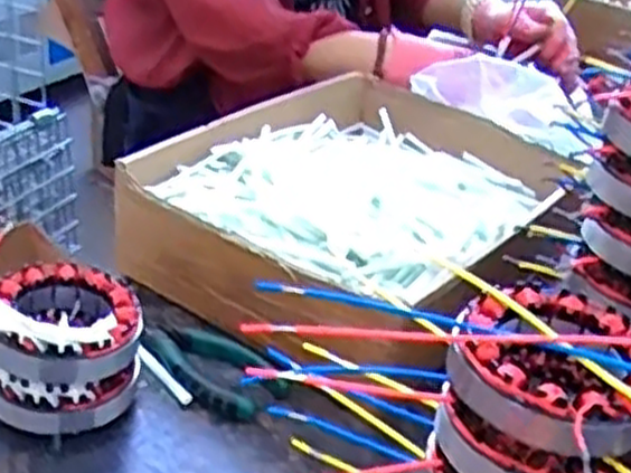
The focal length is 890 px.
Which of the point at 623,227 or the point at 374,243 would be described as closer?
the point at 623,227

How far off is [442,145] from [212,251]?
31.5 cm

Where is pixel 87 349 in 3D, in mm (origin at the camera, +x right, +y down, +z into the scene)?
(-121, 60, 471)

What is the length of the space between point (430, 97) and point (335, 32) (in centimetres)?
16.8

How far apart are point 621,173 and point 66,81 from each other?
173.3 cm

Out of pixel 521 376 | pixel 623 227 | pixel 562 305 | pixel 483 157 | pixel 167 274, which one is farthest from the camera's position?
pixel 483 157

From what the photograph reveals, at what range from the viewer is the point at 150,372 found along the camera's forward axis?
55.6cm

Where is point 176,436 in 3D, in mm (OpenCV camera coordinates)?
(-81, 117, 519)

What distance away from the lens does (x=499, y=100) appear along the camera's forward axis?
0.818 meters

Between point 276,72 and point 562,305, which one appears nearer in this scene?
point 562,305

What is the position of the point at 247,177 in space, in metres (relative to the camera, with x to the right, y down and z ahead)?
(-0.048, -0.042, 0.625)

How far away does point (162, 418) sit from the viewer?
0.530m

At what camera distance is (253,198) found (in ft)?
1.958

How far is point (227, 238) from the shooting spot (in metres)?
0.548

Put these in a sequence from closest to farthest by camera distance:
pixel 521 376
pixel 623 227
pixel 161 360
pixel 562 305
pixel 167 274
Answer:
pixel 521 376 < pixel 562 305 < pixel 623 227 < pixel 161 360 < pixel 167 274

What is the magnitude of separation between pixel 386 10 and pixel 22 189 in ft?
1.951

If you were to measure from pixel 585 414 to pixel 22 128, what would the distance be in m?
1.117

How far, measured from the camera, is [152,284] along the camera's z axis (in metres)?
0.635

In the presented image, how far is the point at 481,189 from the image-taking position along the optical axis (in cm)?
74.4

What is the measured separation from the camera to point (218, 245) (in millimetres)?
569

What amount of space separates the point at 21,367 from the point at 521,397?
10.55 inches

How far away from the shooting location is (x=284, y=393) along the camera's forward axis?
54.6 cm

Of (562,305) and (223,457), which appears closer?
(562,305)
